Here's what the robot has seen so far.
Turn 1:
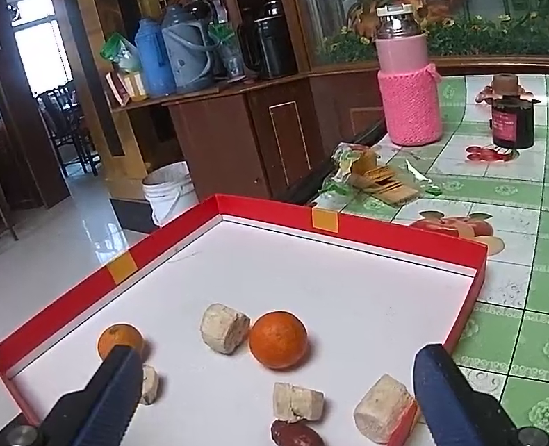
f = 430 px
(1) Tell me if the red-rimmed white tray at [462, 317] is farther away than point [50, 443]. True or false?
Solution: true
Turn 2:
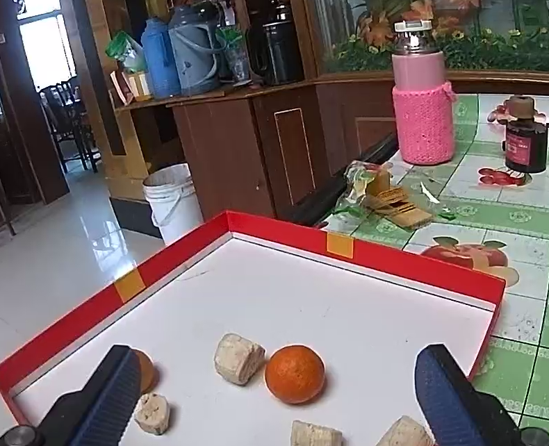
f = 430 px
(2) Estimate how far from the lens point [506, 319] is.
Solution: 25.9cm
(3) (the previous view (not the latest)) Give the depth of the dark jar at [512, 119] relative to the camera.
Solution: 44.9cm
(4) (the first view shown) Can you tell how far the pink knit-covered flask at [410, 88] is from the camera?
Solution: 49.4cm
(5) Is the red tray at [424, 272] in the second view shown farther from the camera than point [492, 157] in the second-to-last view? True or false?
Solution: false
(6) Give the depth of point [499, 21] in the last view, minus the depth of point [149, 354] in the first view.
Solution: 84.4cm
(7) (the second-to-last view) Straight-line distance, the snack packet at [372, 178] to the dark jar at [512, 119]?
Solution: 20.5cm
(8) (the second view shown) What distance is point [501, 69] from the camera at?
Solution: 114.2cm
